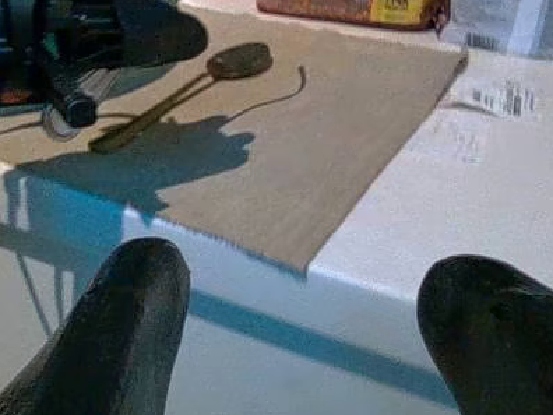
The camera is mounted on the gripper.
1. how about the point at (134, 16), is it farther than 0.2 m from the camera
A: No
B: Yes
B
2. Camera distance of the point at (402, 11)?
A: 0.529 m
B: 0.752 m
C: 0.372 m
A
3. How far is the point at (495, 41) from me, looking through this camera?
A: 0.842 m
B: 1.457 m
C: 0.281 m
D: 0.487 m
D
4. Which of the point at (398, 268) and the point at (136, 256) is at the greater distance from the camera?
A: the point at (398, 268)
B: the point at (136, 256)
A
